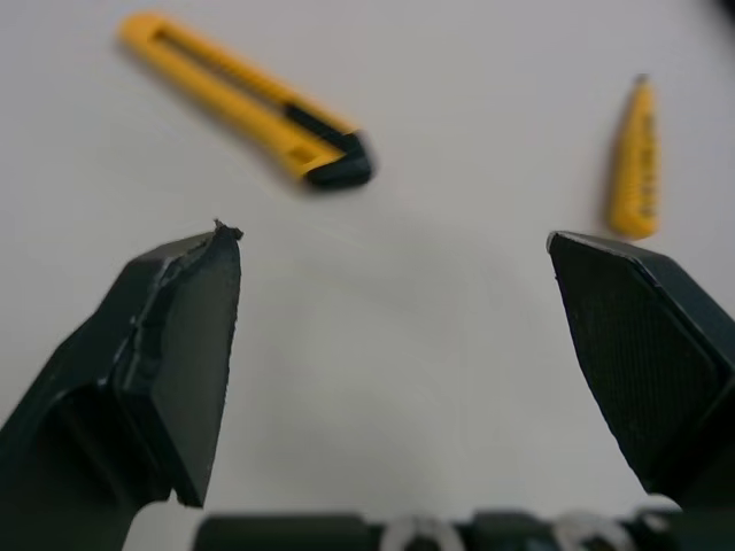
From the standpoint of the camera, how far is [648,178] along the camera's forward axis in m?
0.211

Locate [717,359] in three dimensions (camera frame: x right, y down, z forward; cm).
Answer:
(4.4, 1.1, 5.6)

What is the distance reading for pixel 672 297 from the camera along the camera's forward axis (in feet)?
0.207

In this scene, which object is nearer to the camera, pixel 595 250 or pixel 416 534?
pixel 416 534

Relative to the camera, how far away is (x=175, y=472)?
6.2 cm

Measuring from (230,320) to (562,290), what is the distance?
0.069 meters

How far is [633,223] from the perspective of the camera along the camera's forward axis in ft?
0.642

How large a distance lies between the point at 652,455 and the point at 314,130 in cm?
17.5

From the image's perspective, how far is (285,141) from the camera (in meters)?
0.198

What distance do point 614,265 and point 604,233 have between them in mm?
138

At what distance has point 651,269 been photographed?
0.224 ft

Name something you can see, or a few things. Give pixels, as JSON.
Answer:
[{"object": "knife", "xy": [248, 99]}]

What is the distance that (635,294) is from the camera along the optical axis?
0.069m

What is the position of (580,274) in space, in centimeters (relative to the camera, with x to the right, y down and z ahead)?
(4.1, 0.0, 8.7)

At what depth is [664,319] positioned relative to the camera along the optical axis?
6.3 cm

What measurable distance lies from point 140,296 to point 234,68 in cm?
18.7

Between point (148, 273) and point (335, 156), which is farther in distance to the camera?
point (335, 156)

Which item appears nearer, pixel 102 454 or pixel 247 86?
pixel 102 454
